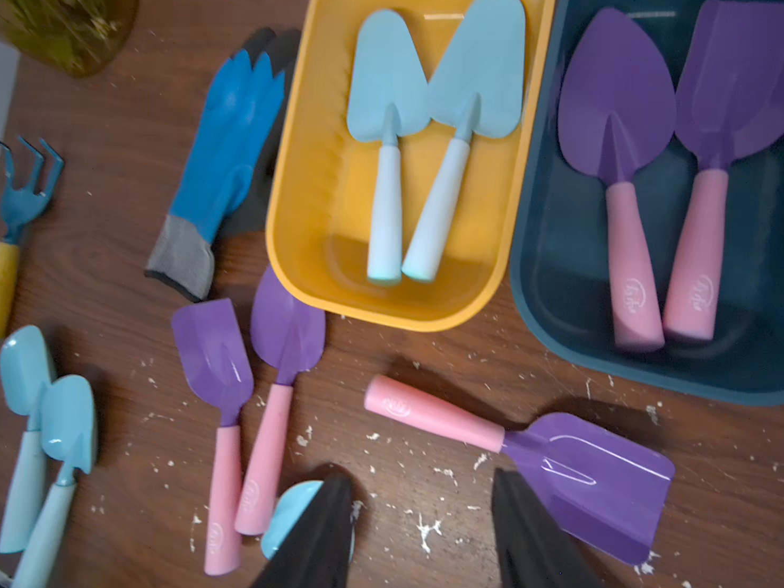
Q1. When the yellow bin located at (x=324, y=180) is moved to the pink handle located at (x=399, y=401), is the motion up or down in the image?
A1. down

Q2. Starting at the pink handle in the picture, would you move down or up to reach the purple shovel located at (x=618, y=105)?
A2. up

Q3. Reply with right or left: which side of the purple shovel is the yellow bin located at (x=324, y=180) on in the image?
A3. left

